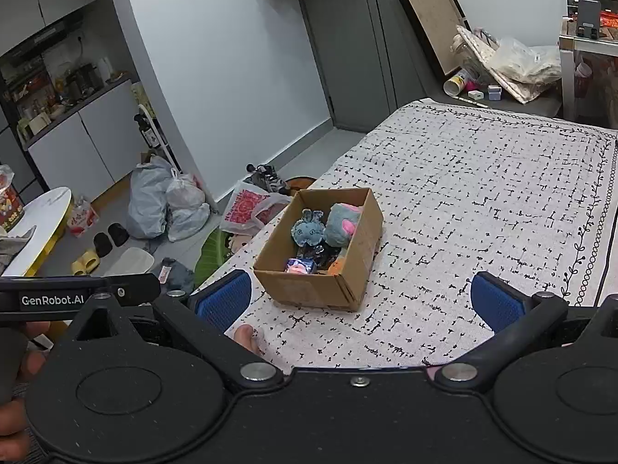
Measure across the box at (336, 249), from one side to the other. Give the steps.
Actual span ~ 17.9 cm
Opposite edges: (273, 231), (372, 259)
Span in the image = sqrt((372 - 273)**2 + (259 - 231)**2) = 103 px
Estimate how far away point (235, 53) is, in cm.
150.8
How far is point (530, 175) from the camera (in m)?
0.654
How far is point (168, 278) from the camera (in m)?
1.318
